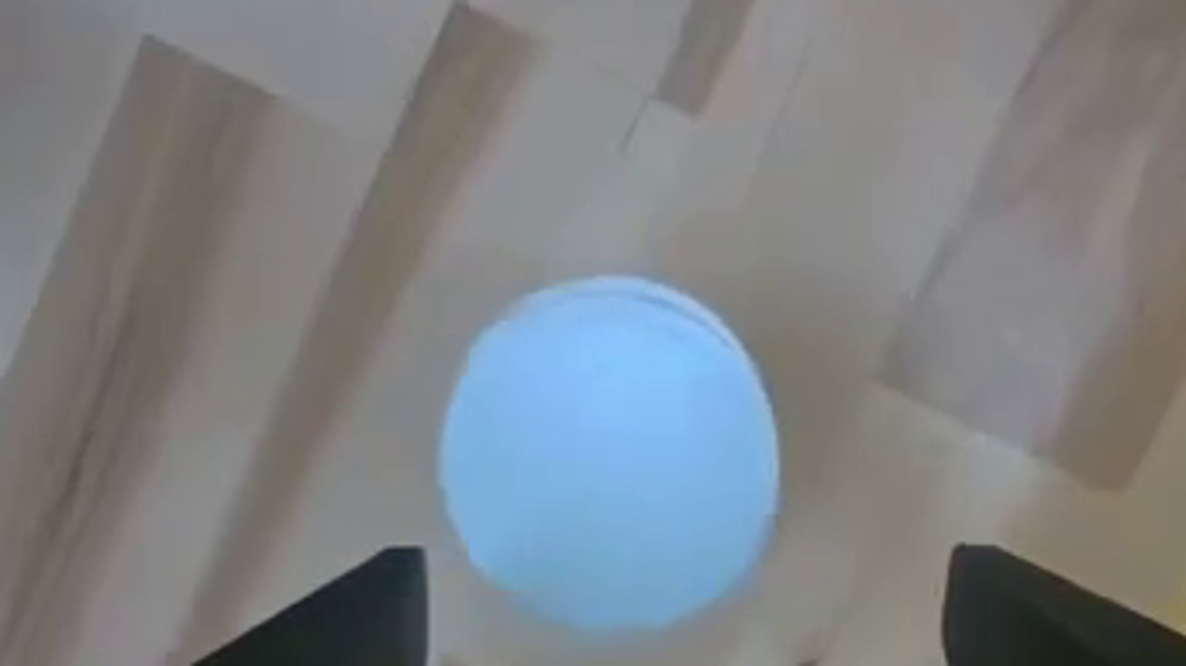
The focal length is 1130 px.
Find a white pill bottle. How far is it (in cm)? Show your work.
Position in the image: (605, 446)
Opposite edges: (606, 277), (606, 636)
Size in the image = 636 - 277 = 359 px
True size ≈ 3.8 cm
Depth = focal length × true size / size in the image = 1130 × 3.8 / 359 = 12.0 cm
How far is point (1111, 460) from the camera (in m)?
0.184
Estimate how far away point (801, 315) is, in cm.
18.3
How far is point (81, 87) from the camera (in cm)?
18.2
